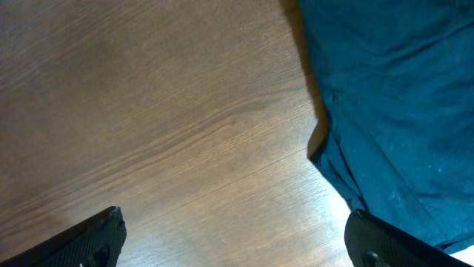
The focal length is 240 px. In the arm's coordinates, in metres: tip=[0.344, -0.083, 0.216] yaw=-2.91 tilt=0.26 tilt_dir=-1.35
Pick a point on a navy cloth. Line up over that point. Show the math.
Navy cloth: at (390, 47)
Spot straight below the gripper: (235, 130)
Gap right in the image ≈ 0.171 m
Gap up in the image ≈ 0.099 m
Image right, in the arm's axes = (cos(yaw), sin(yaw)) = (cos(-2.91), sin(-2.91)) = (-0.973, -0.230)
Image up, in the arm's axes = (-sin(yaw), cos(yaw)) = (0.230, -0.973)
Move = gap right × image right + gap up × image up = 0.171 × (-0.973, -0.230) + 0.099 × (0.230, -0.973) = (-0.144, -0.136) m
Target = tip + move = (0.344, -0.083) + (-0.144, -0.136) = (0.200, -0.219) m
Distance to move = √((-0.144)² + (-0.136)²) = 0.198 m
Lined up before the move (within 0.02 m)? 0.198 ≥ 0.02, so no
